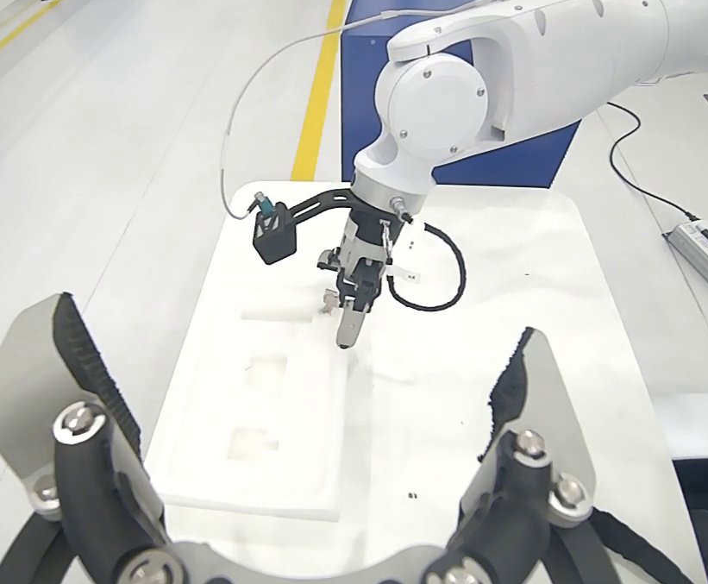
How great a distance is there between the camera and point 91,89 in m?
2.214

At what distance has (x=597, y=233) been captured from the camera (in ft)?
5.092

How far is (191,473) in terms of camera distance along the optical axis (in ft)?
1.324

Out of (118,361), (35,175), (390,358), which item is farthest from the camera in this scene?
(35,175)

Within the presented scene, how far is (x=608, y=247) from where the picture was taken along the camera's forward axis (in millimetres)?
1509

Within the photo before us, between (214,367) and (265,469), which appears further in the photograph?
(214,367)

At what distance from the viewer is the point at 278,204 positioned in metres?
0.399

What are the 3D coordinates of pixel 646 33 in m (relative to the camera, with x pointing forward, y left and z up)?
(0.325, -0.221, 0.195)

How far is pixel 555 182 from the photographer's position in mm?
1732

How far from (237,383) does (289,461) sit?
0.114 m

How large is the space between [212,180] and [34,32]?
2.584 meters

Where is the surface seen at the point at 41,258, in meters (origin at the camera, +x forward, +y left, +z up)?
(1.421, 1.175, 0.131)

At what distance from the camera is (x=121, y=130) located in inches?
76.54

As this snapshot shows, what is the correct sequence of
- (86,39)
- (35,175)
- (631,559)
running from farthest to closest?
(86,39), (35,175), (631,559)

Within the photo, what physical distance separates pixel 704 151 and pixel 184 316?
2263 millimetres

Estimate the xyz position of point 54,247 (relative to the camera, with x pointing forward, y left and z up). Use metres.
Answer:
(1.455, 1.146, 0.176)

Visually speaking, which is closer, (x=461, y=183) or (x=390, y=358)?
(x=390, y=358)

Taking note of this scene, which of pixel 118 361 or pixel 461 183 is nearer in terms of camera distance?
pixel 461 183

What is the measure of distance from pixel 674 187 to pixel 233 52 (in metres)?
2.359

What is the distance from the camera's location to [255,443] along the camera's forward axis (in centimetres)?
43.4

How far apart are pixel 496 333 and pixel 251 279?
0.344 m

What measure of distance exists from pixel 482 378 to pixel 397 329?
123 mm

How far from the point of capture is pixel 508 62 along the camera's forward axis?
0.330 meters
